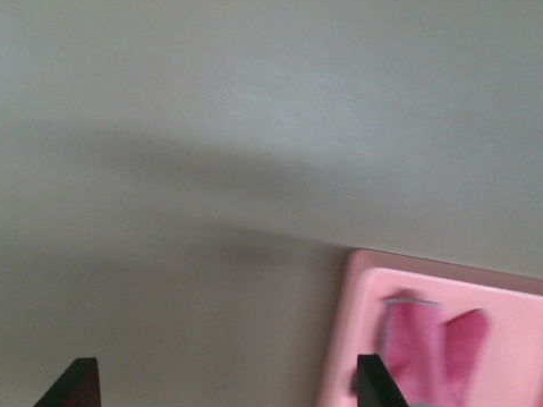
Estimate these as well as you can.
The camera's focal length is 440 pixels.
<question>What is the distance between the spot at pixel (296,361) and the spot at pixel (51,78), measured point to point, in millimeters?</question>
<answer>about 388 millimeters</answer>
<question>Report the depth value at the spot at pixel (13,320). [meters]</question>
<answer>about 0.471 meters</answer>
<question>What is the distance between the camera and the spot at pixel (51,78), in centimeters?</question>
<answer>about 43.6 centimeters</answer>
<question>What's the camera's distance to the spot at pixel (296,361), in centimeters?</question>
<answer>about 47.0 centimeters</answer>
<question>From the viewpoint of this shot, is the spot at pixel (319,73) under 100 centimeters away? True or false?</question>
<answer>true</answer>
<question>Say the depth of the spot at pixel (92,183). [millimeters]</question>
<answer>about 449 millimeters</answer>
